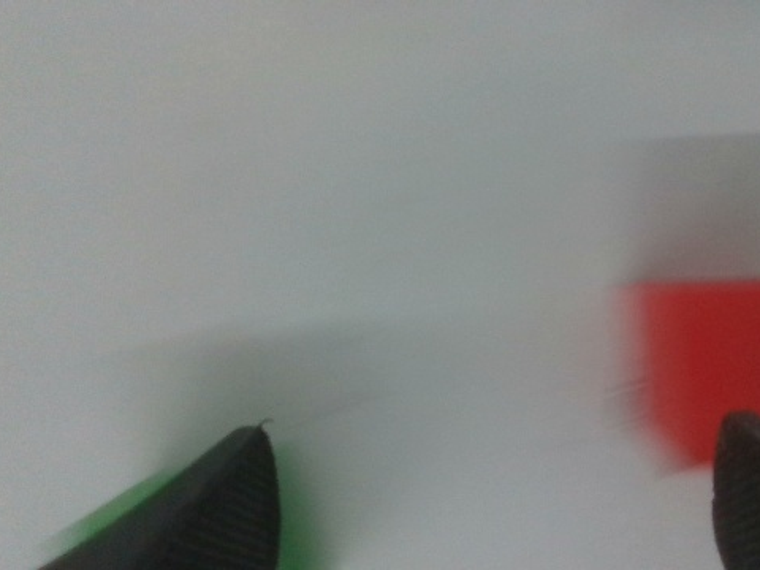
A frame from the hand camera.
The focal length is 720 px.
Ignoring left-right and up-down, how far ahead of the fingers along the gripper's axis is the red cube located at <746, 372> in centimeters? -> roughly 6.4 cm
Would you say the red cube located at <746, 372> is left or right of the gripper? -> right
